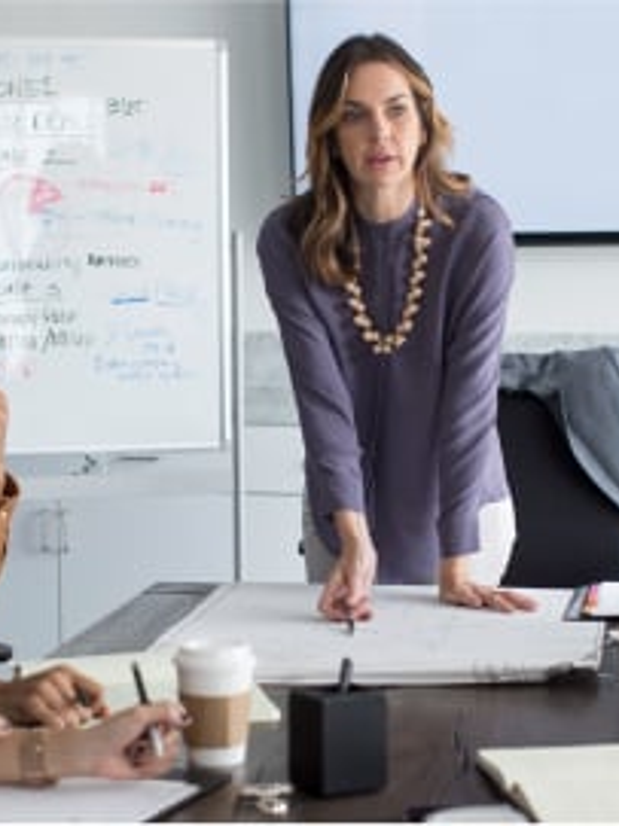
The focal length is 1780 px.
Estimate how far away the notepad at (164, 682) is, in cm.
179.0
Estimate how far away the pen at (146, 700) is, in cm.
145.6
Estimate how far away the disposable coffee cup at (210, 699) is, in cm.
149.2
